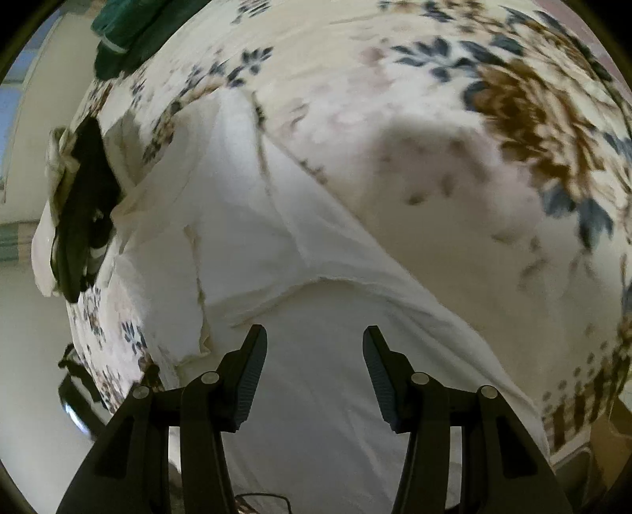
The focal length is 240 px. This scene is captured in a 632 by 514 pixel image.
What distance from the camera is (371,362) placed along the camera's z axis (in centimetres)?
9.9

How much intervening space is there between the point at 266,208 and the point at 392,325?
17.4 centimetres

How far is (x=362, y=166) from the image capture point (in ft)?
0.712

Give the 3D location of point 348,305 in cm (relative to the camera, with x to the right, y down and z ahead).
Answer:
(2.9, 3.4, 21.8)

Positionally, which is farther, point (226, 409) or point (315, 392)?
point (315, 392)

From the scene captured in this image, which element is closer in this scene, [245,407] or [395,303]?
[245,407]

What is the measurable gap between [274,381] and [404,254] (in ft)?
0.618

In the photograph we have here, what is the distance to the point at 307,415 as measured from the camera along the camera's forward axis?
22.9 cm

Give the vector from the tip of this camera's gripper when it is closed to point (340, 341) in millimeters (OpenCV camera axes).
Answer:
(21, 32, 91)

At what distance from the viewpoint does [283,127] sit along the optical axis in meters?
0.243

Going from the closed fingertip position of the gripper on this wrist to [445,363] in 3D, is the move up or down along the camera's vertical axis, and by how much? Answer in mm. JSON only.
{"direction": "down", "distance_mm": 47}

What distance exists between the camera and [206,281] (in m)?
0.276

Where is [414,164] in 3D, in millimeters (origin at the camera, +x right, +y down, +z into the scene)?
(93, -99, 200)

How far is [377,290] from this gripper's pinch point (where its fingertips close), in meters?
0.095

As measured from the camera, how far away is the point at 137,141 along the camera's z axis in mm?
349

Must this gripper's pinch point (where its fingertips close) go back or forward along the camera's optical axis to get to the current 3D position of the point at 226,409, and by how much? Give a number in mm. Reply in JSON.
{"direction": "back", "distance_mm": 62}

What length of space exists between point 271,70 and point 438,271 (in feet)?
1.068

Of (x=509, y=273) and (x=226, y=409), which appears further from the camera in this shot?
(x=509, y=273)

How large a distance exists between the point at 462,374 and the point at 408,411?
0.515 feet

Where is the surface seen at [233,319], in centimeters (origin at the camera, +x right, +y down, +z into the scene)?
(-9.6, 5.8, 26.3)

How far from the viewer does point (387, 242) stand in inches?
8.33

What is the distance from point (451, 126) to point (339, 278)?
0.192m

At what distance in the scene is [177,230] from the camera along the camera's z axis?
0.299m

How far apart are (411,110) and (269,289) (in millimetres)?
240

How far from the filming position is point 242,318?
0.259 m
